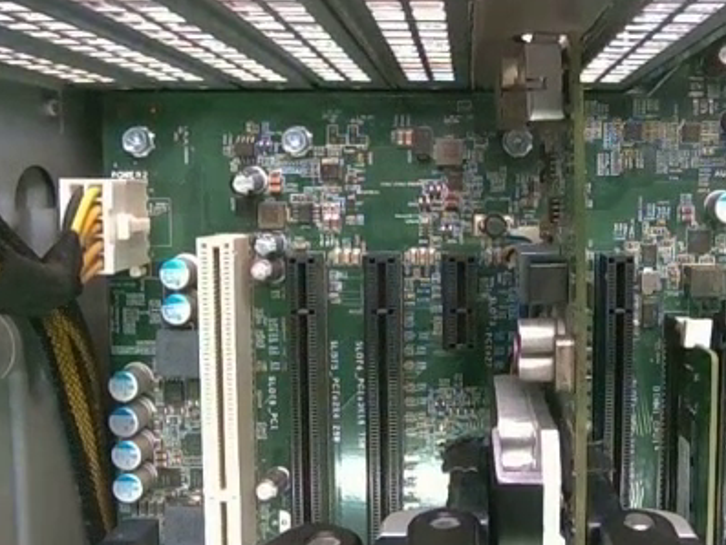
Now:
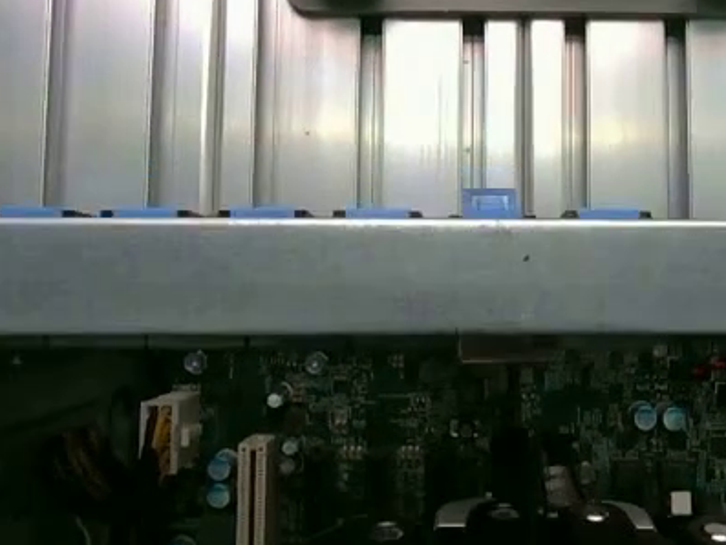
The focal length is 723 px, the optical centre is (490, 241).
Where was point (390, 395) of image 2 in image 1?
[395, 184]
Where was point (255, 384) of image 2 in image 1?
[218, 172]
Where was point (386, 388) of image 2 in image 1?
[390, 174]
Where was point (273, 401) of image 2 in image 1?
[240, 183]
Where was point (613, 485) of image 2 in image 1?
[684, 296]
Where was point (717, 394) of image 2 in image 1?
out of view
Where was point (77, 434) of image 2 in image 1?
out of view
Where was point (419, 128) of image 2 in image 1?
out of view
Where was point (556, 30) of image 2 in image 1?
out of view
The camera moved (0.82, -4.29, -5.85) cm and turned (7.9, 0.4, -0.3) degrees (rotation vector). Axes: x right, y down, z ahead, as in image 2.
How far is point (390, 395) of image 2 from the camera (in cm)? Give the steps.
In image 1: (395, 184)
Lens distortion: small
Corrected for the turn = (395, 184) rotated by (-7.9, -0.4, 0.3) degrees = (390, 283)
Disparity in y = 283 - 395 = -112 px
Pixels from centre = 283 - 241 = 42 px
Depth = (focal length × move down - pixels from centre × move ahead) / disparity = (723 × (-4.29) - 42 × (-5.85)) / (-112) = (-3101.67 - (-245.7)) / (-112) = -2855.97 / (-112) = 25.5 cm
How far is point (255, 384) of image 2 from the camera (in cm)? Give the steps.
In image 1: (218, 172)
Lens distortion: small
Corrected for the turn = (218, 172) rotated by (-7.9, -0.4, 0.3) degrees = (213, 270)
Disparity in y = 270 - 384 = -114 px
Pixels from centre = 270 - 241 = 29 px
Depth = (focal length × move down - pixels from centre × move ahead) / disparity = (723 × (-4.29) - 29 × (-5.85)) / (-114) = (-3101.67 - (-169.65)) / (-114) = -2932.02 / (-114) = 25.7 cm
